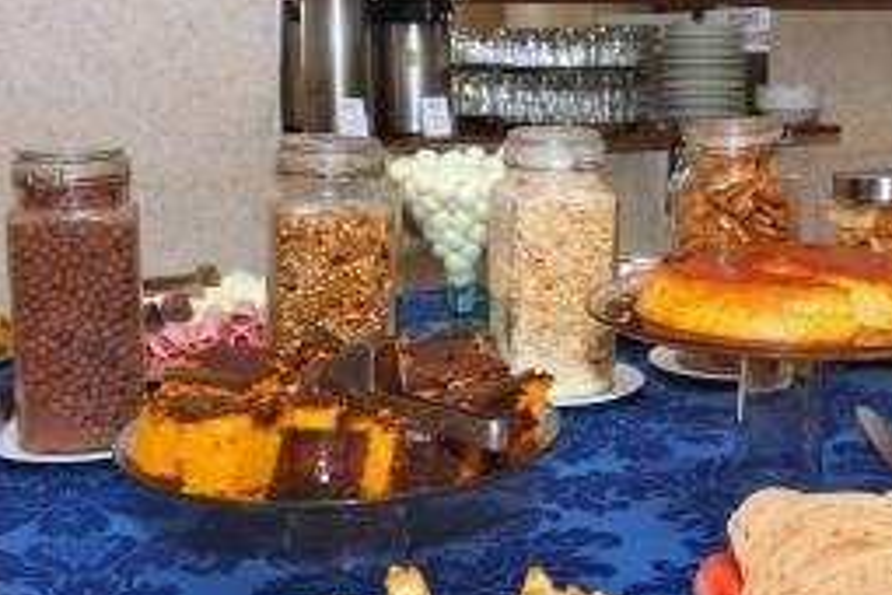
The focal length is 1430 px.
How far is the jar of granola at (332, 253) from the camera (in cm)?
144.9
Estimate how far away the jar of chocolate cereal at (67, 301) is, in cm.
129.2
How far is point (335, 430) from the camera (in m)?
1.048
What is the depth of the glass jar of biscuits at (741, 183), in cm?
167.9
